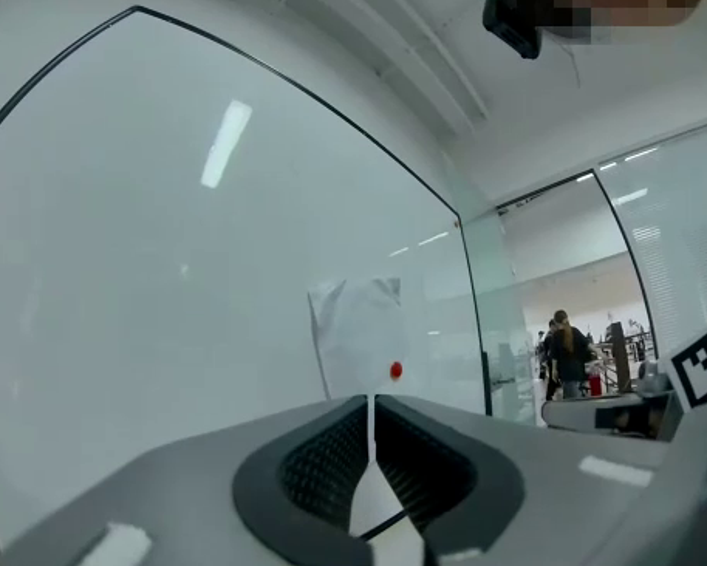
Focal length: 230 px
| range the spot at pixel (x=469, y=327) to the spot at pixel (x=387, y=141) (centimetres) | 125.1 |
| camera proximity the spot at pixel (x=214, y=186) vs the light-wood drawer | Not in this picture. |
